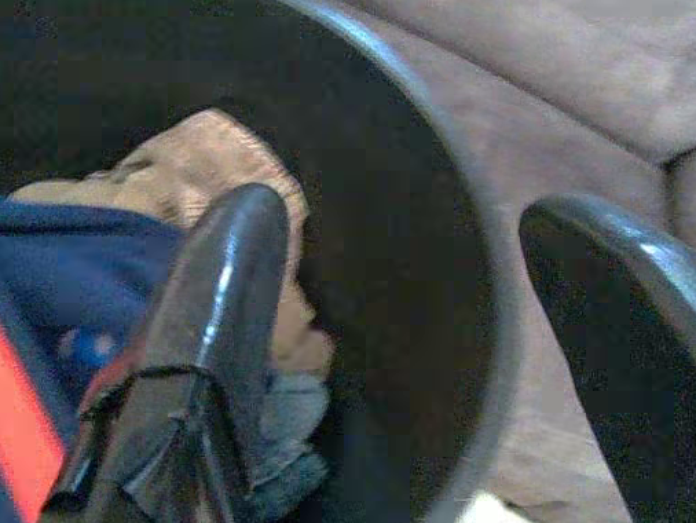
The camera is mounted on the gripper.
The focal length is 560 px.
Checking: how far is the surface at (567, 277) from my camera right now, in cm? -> About 8.9 cm.
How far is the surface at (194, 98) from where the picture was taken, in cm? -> About 33.9 cm.
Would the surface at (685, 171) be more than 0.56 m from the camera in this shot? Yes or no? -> Yes.
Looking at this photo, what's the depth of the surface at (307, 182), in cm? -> About 36.0 cm.
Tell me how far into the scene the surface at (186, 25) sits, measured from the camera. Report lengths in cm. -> About 30.0 cm.
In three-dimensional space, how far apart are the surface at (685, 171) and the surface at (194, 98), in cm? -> About 80.2 cm.
